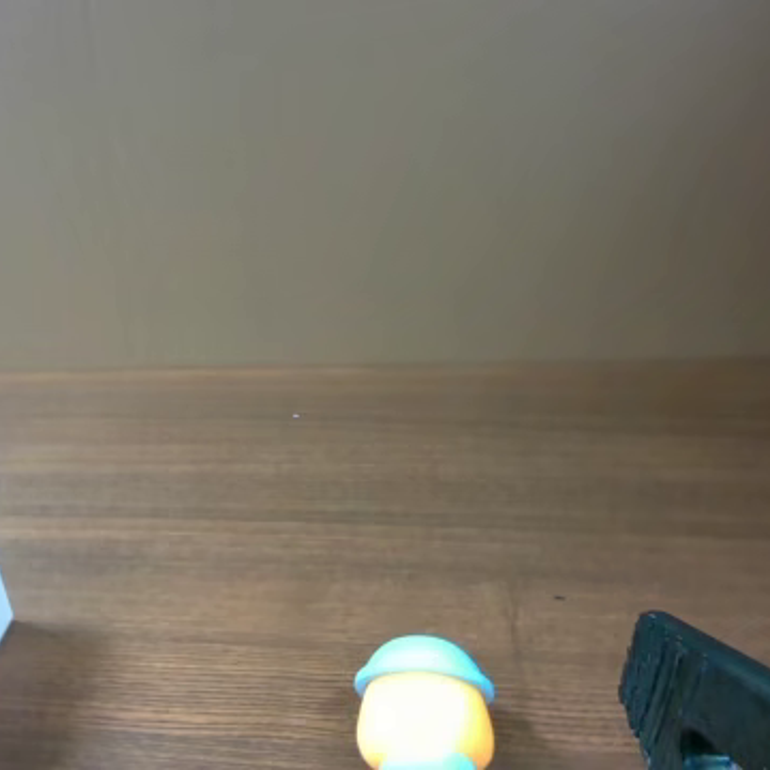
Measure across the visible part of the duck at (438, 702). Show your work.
Physical size ≈ 5.0 cm
Edges: (360, 702), (490, 702)
Apparent size = 490 - 360 = 130 px
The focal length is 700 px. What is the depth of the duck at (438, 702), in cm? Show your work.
Depth = focal length × physical size / apparent size = 700 × 5.0 / 130 = 26.9 cm
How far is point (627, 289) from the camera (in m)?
0.59
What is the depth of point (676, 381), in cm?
57.4
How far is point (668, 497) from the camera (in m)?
0.43
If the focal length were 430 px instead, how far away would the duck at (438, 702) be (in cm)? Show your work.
Depth = focal length × physical size / apparent size = 430 × 5.0 / 130 = 16.5 cm
